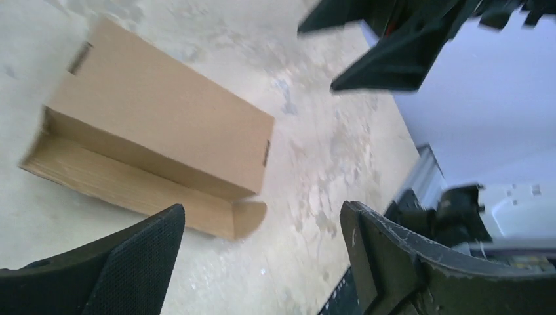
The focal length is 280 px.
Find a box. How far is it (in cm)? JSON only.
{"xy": [164, 125], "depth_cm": 23.4}
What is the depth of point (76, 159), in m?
0.218
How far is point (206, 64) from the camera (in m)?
0.339
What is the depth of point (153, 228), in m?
0.108
